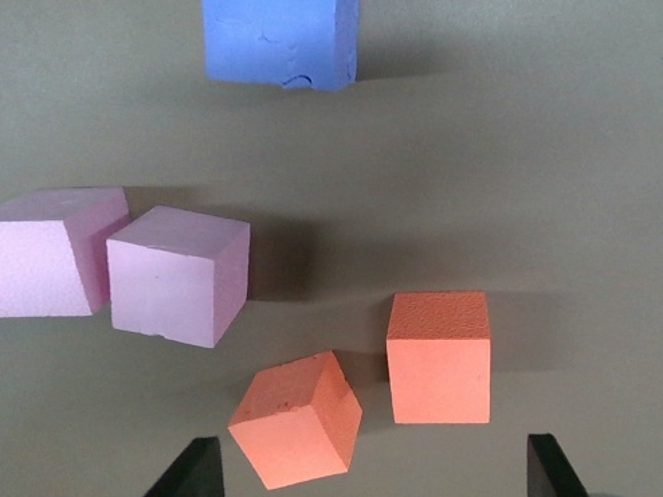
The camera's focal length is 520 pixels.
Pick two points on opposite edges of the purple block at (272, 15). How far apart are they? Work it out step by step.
Physical span ≈ 7.8 cm
Opposite edges: (201, 10), (359, 21)
Span in the image = √((359 - 201)² + (21 - 10)²) = 158 px
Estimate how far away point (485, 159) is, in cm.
31.0
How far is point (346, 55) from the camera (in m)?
0.26
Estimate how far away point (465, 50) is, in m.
0.29
